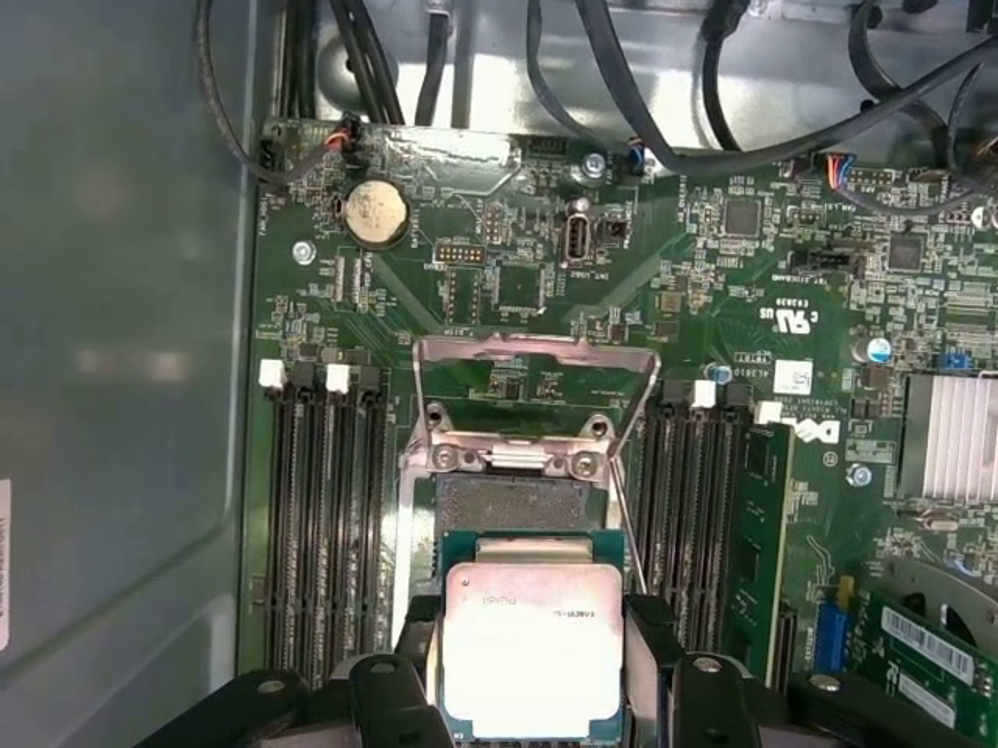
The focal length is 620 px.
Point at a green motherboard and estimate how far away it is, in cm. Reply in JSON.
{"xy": [760, 284], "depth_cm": 21.1}
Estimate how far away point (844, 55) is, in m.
0.22
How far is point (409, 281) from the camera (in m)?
0.21
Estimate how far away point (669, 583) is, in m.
0.21
